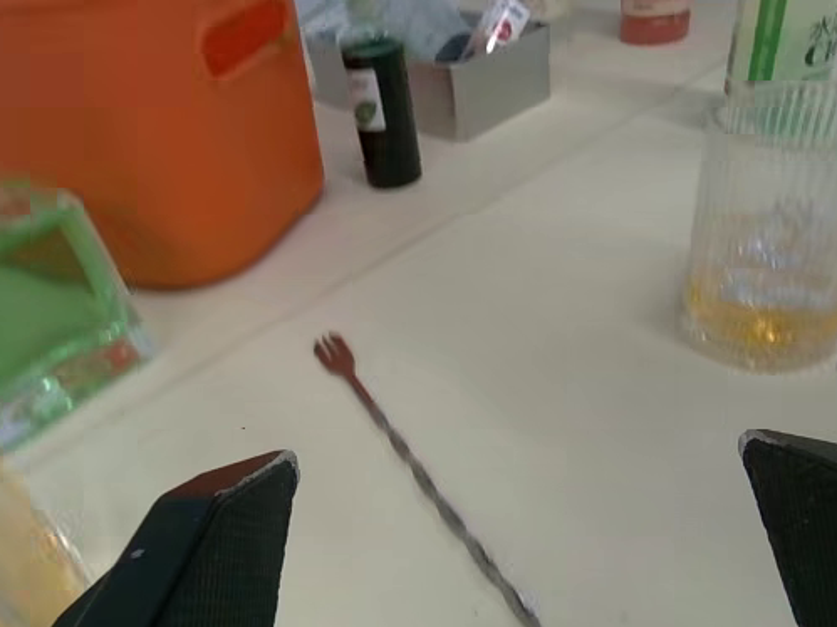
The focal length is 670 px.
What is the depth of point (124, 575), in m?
0.064
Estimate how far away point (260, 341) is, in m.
0.334
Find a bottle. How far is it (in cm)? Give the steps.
Location: (376, 66)
Endpoints: (351, 98), (407, 87)
Span in pixels = sqrt((407 - 351)^2 + (98 - 87)^2) = 57 px
Actual span: about 3.4 cm
Depth = focal length * actual span / span in pixels = 670 * 3.4 / 57 = 40.0 cm
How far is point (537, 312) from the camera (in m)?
0.320
